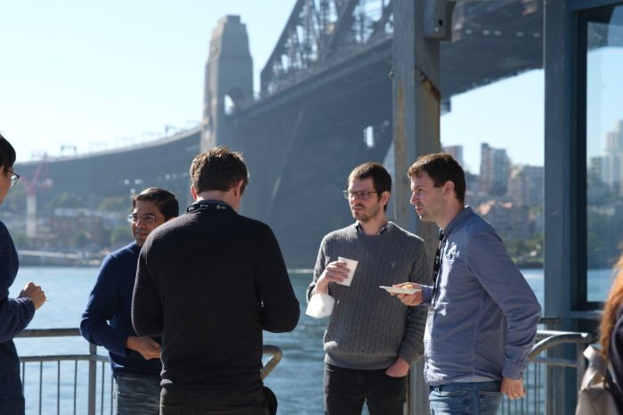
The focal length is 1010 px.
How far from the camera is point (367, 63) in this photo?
42375 mm

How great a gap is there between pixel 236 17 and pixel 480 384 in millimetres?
66882

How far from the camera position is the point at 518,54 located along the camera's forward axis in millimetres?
41781

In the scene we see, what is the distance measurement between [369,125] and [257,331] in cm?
4955

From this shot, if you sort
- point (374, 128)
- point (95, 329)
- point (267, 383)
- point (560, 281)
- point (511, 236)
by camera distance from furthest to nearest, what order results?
point (511, 236) → point (374, 128) → point (267, 383) → point (560, 281) → point (95, 329)

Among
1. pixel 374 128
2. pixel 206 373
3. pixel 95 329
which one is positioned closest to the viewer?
pixel 206 373

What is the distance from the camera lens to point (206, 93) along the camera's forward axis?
6322 cm

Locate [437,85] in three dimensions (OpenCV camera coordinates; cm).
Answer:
(59, -57, 470)

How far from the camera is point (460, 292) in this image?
119 inches

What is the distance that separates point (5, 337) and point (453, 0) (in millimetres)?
2799

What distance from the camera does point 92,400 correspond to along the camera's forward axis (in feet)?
14.6

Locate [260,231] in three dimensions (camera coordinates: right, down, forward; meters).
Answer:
(-0.14, 0.06, 2.70)

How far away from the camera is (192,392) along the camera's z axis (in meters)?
2.67

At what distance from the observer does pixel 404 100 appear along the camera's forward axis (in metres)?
4.68

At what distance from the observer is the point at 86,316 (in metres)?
3.34

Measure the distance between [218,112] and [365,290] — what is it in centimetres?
5534

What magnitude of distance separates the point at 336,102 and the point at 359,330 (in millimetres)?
46028

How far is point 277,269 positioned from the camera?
2.71 m

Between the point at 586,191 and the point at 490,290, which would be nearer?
the point at 490,290

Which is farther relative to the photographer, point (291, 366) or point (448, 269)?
point (291, 366)

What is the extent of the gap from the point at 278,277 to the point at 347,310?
112 centimetres

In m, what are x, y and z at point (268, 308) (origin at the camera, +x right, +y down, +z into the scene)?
(-0.12, 0.27, 2.71)

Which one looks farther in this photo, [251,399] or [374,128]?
[374,128]
